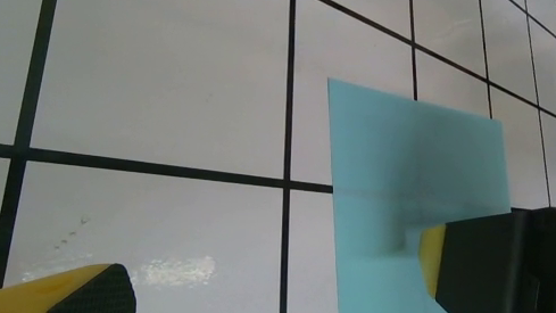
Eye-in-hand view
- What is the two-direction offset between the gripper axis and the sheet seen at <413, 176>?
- Go 39mm to the right and 75mm down.
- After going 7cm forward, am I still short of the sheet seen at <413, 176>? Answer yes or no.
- yes
